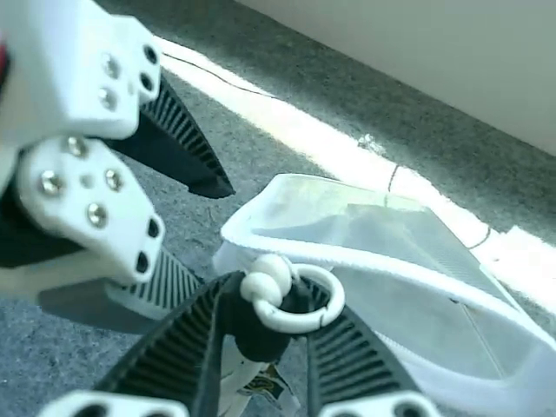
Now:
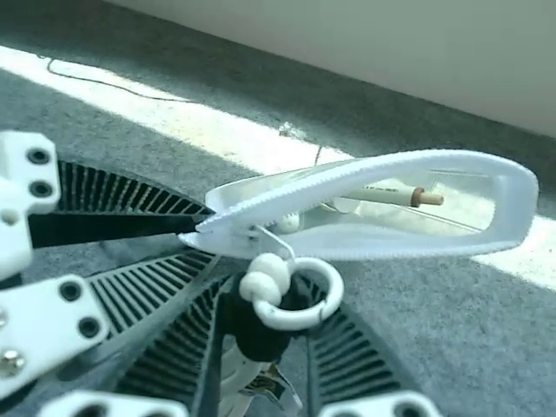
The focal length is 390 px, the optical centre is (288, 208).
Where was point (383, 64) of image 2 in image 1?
[477, 93]
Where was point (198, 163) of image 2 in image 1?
[275, 160]
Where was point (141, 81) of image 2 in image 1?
[231, 69]
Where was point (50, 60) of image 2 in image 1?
[151, 35]
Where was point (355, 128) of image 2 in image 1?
[437, 153]
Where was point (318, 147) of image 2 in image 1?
[395, 165]
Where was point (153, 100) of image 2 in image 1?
[240, 90]
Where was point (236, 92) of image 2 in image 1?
[321, 96]
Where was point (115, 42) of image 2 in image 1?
[213, 28]
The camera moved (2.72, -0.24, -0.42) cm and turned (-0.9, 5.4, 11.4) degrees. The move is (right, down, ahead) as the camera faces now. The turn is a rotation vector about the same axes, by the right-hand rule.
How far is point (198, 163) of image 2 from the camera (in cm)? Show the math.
In image 1: (275, 160)
Lens distortion: small
Without the rotation = (275, 160) rotated by (0.9, -5.4, -11.4) degrees = (228, 161)
Shift in x = 228 − 198 = 30 px
Pixels from centre = 228 − 288 = -60 px
Depth = (focal length × move right − pixels from centre × move ahead) ÷ shift = (390 × 2.72 − (-60) × (-0.42)) ÷ 30 = (1060.8 − 25.2) ÷ 30 = 1035.6 ÷ 30 = 34.5 cm
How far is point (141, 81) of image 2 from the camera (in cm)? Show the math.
In image 1: (231, 69)
Lens distortion: small
Without the rotation = (231, 69) rotated by (0.9, -5.4, -11.4) degrees = (165, 77)
Shift in x = 165 − 141 = 24 px
Pixels from centre = 165 − 288 = -123 px
Depth = (focal length × move right − pixels from centre × move ahead) ÷ shift = (390 × 2.72 − (-123) × (-0.42)) ÷ 24 = (1060.8 − 51.66) ÷ 24 = 1009.14 ÷ 24 = 42.0 cm
